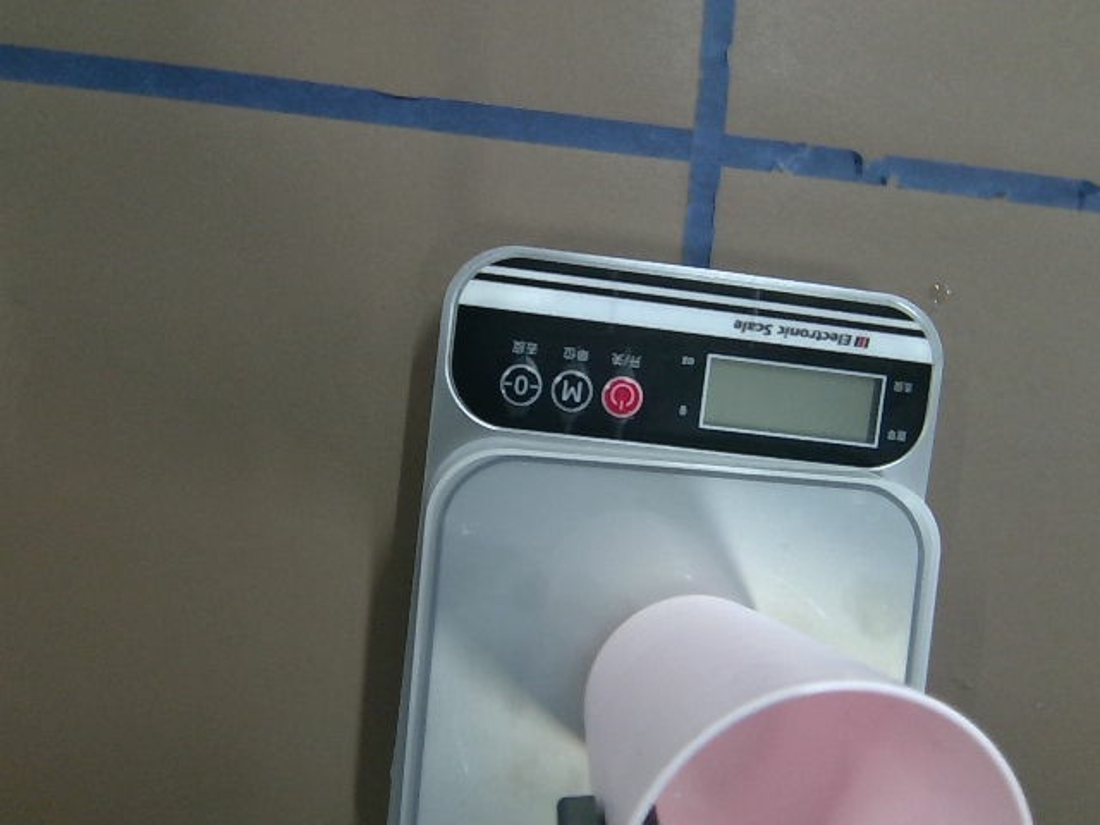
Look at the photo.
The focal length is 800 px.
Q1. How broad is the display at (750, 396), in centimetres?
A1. Approximately 2.1 centimetres.

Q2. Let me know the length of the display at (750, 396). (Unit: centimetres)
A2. Looks like 5.4 centimetres.

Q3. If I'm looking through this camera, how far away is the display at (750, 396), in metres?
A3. I'd estimate 0.232 metres.

